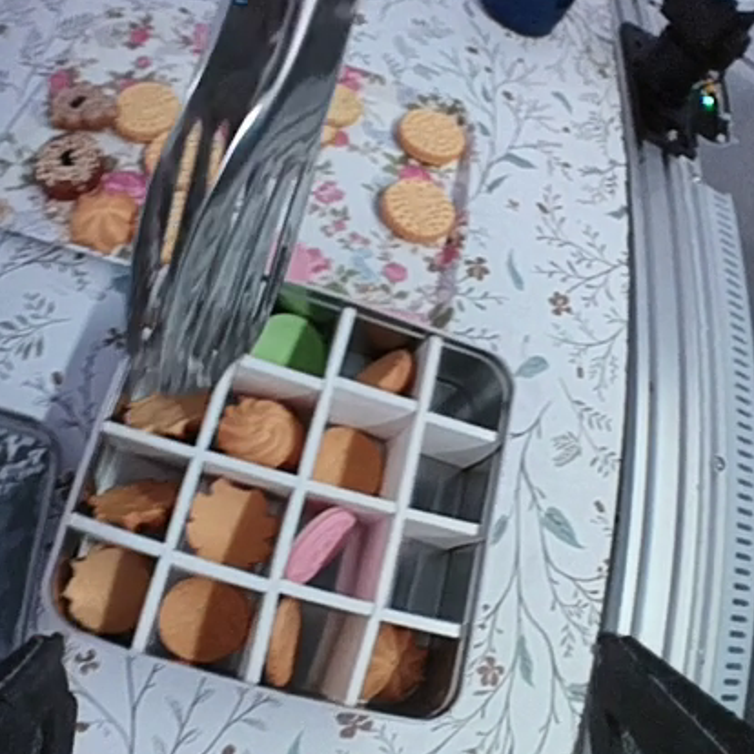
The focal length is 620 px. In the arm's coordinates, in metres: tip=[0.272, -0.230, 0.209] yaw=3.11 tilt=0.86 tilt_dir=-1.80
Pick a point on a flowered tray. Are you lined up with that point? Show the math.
Flowered tray: pixel (345, 254)
Going straight down, the gripper lands at: (243, 635)
Offset right in the picture ≈ 0.054 m
Offset up in the picture ≈ 0.215 m
Picture right, in the arm's axes = (cos(yaw), sin(yaw)) = (cos(3.11), sin(3.11)) = (-1.000, 0.032)
Picture up, in the arm's axes = (-sin(yaw), cos(yaw)) = (-0.032, -1.000)
Move = offset right * picture right + offset up * picture up = 0.054 * (-1.000, 0.032) + 0.215 * (-0.032, -1.000) = (-0.061, -0.213) m
Goal = tip + move = (0.272, -0.230) + (-0.061, -0.213) = (0.211, -0.443) m
Distance to move = sqrt((-0.061)^2 + (-0.213)^2) = 0.222 m
Lined up (within 0.02 m)? 0.222 >= 0.02, so no
